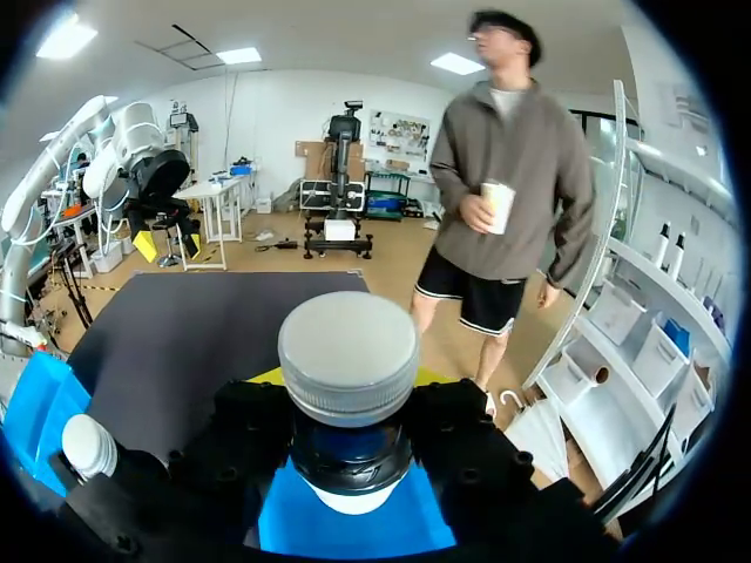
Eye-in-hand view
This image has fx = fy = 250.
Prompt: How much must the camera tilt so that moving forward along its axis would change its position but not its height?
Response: Approx. 30°

